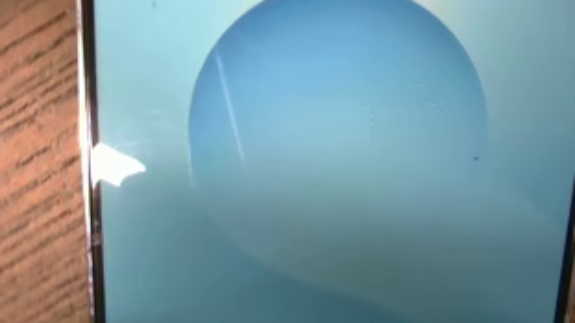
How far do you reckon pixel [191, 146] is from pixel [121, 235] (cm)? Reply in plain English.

As the crow flies, pixel [191, 146] to pixel [121, 235] is 1.7 centimeters.

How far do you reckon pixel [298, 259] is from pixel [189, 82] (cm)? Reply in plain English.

As the crow flies, pixel [298, 259] to pixel [189, 82] is 2.9 centimeters.

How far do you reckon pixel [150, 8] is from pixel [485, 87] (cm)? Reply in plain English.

As the crow flies, pixel [150, 8] to pixel [485, 87] is 4.6 centimeters.

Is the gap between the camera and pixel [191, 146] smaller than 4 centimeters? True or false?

false

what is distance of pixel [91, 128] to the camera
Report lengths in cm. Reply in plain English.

The z-distance from the camera to pixel [91, 128] is 8.5 centimeters.

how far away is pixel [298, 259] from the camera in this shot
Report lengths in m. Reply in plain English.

Seen from the camera, pixel [298, 259] lies at a depth of 0.085 meters.

